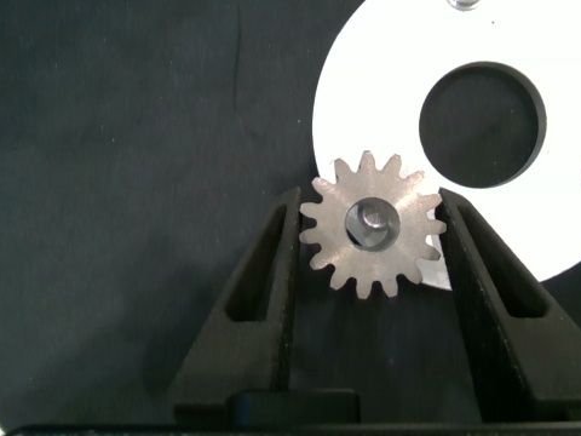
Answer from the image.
Looking through the camera, the silvery planetary gear @ (x=372, y=227) is about eleven centimetres away.
The range from the camera to pixel (x=276, y=93) is seventeen centimetres.
Seen from the camera, pixel (x=64, y=371) lies at a depth of twenty-one centimetres.
Pixel (x=172, y=287) has a depth from the camera of nineteen centimetres.
From the lens, pixel (x=155, y=91) is about eighteen centimetres away.
